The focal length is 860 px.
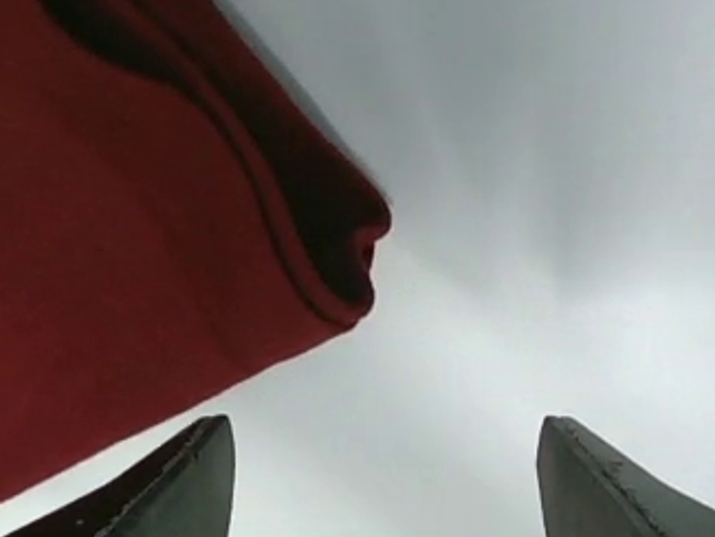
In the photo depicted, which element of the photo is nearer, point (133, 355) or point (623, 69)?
point (623, 69)

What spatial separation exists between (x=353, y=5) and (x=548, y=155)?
0.047m

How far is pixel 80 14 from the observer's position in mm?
158

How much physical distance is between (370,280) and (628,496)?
9.2 cm

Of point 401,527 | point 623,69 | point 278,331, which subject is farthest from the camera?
point 401,527

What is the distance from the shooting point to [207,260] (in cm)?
19.1

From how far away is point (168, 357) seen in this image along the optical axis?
21.1 centimetres

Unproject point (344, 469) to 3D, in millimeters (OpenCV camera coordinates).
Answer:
(-4, 58, 242)

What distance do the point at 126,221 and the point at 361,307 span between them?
0.055 metres

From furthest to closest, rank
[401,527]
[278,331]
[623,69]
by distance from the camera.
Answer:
[401,527], [278,331], [623,69]

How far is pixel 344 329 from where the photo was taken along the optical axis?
19.5cm

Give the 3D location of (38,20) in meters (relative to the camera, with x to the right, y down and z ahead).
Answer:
(-0.058, -0.045, 0.159)

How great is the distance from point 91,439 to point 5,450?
30mm

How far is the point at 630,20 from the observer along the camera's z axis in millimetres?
148

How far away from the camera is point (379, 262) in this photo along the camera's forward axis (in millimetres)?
191

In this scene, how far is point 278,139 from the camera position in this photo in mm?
170

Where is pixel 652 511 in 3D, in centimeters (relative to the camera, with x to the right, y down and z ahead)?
(3.5, 2.9, 9.7)

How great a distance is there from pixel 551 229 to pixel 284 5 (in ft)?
0.231

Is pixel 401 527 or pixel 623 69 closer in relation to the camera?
pixel 623 69

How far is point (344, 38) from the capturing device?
15.8 centimetres

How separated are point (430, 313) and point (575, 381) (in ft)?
0.138

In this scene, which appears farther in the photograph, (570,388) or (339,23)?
(570,388)

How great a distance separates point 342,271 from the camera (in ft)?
0.611
